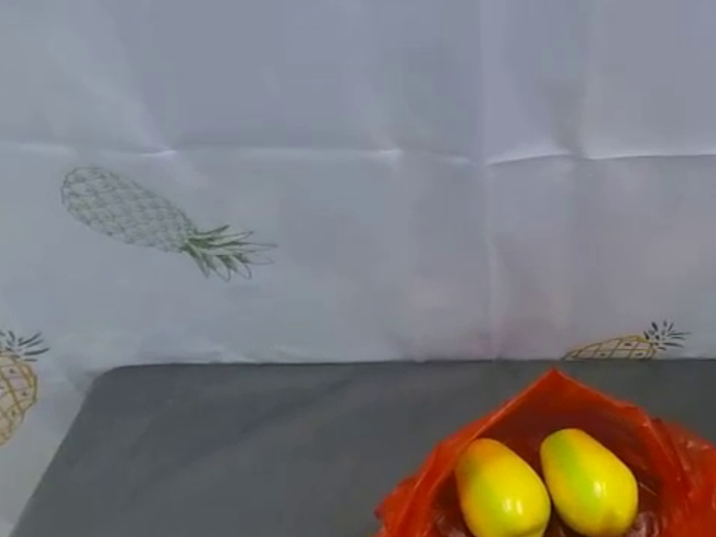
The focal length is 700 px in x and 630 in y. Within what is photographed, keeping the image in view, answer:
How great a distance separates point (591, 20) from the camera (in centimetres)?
43.2

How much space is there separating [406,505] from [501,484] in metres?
0.081

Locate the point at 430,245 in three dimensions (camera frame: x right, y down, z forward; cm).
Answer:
(6.0, -2.1, 58.9)

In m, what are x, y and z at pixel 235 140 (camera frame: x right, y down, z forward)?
(-0.081, -0.097, 0.542)

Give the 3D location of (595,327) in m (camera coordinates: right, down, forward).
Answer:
(0.225, 0.060, 0.644)

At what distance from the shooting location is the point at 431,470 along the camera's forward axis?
48.9 centimetres

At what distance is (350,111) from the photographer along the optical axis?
1.647 ft

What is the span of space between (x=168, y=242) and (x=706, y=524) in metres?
0.489

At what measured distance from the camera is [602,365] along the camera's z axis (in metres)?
0.695

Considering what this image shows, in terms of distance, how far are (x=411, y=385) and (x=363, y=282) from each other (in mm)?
140

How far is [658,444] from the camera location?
0.499 metres

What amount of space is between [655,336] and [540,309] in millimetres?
124

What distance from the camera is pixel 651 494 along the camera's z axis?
517 mm

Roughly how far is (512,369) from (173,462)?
1.075 feet

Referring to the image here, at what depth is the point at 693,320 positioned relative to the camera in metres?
0.621

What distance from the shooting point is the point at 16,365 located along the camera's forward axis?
753 mm

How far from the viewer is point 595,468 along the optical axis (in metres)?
0.505
